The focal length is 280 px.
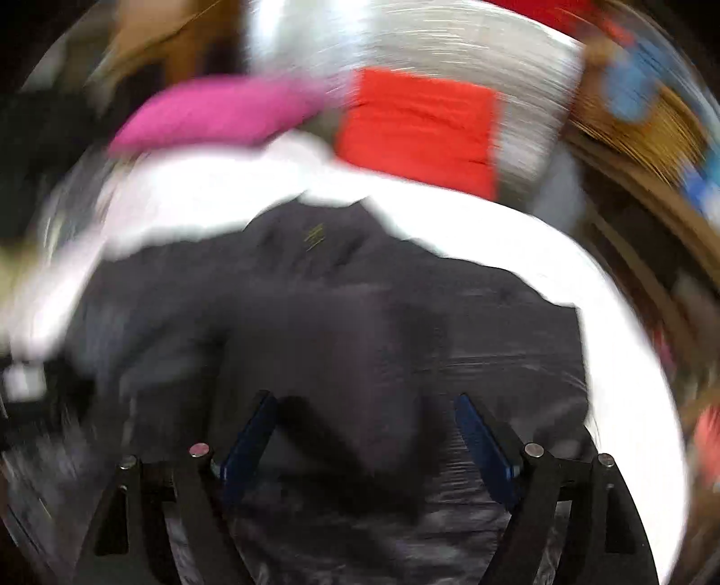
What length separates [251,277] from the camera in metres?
0.230

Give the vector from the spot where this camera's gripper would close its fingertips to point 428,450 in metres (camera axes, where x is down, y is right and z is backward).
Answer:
(0.038, 0.034, -0.009)

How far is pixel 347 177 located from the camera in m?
0.459

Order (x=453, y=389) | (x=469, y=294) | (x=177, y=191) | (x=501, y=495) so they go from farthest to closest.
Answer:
(x=177, y=191), (x=469, y=294), (x=453, y=389), (x=501, y=495)

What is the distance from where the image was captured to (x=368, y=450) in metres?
0.132

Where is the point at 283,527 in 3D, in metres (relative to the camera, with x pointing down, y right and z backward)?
(0.100, -0.038, -0.099)

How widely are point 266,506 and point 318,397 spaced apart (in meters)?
0.068

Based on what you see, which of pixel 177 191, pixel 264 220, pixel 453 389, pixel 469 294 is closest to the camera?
pixel 453 389

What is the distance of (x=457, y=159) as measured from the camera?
1.767ft

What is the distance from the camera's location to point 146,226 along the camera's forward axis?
34.0cm

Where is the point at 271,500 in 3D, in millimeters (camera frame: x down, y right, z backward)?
(89, -45, -107)

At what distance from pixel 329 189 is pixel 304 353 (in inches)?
13.88

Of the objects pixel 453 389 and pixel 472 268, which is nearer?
pixel 453 389

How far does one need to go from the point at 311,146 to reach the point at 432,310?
1.386 ft

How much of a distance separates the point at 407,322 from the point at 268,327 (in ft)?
0.346

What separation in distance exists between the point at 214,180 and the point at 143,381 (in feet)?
1.248

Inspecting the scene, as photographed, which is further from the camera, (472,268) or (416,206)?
(416,206)

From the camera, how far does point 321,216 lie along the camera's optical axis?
0.316 meters

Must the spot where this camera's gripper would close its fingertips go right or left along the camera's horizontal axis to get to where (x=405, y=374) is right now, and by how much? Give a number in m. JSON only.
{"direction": "right", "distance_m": 0.025}

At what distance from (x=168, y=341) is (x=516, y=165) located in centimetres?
91.7

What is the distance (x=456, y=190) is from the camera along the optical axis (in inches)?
21.53

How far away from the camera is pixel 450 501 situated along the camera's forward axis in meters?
0.117

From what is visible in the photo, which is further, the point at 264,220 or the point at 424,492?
the point at 264,220

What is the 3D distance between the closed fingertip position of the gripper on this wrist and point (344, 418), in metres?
0.026

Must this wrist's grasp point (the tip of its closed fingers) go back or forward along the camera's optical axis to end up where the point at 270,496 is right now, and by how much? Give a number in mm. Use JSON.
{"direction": "back", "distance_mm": 21}

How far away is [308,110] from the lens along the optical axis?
1.632 feet

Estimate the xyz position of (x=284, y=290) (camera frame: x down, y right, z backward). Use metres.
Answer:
(-0.020, -0.063, -0.210)
